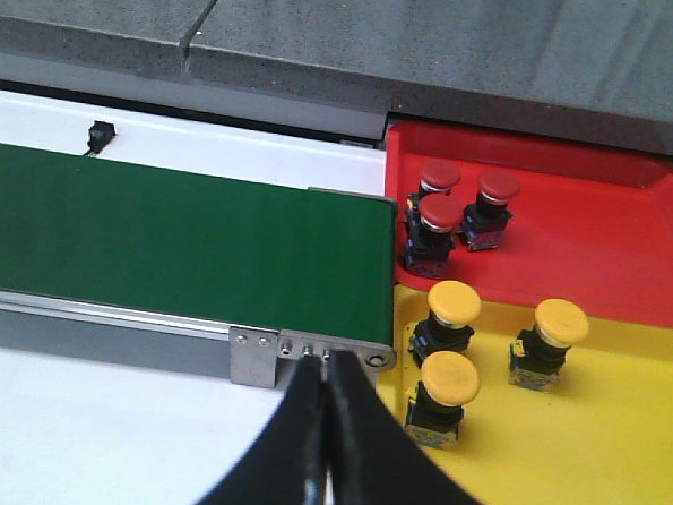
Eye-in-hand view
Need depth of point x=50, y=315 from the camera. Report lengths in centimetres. 37.8
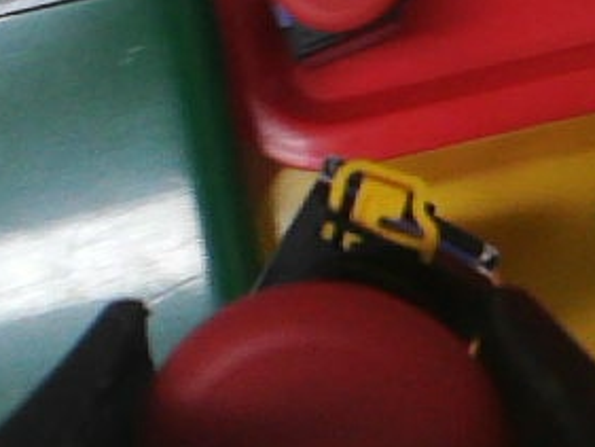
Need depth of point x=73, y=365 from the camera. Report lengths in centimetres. 9.9
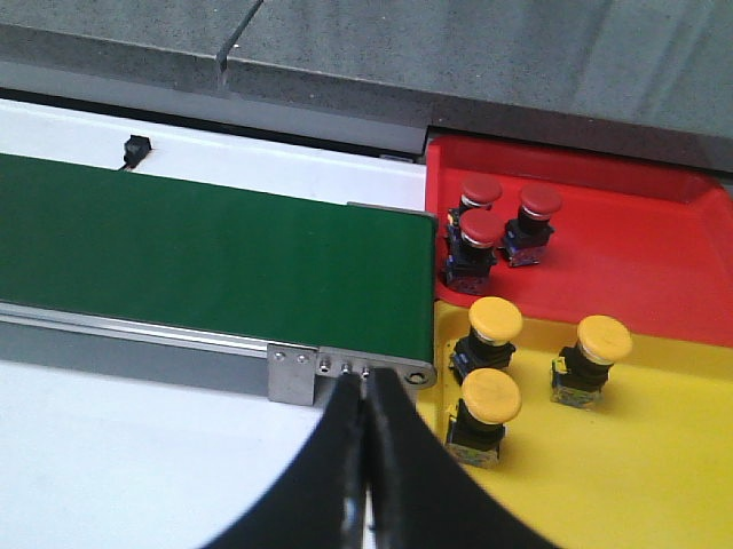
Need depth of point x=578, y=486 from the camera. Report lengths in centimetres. 39.2
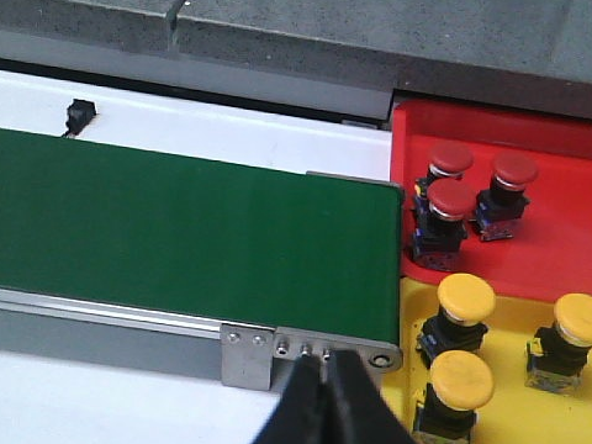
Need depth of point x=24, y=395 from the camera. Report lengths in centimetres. 40.6
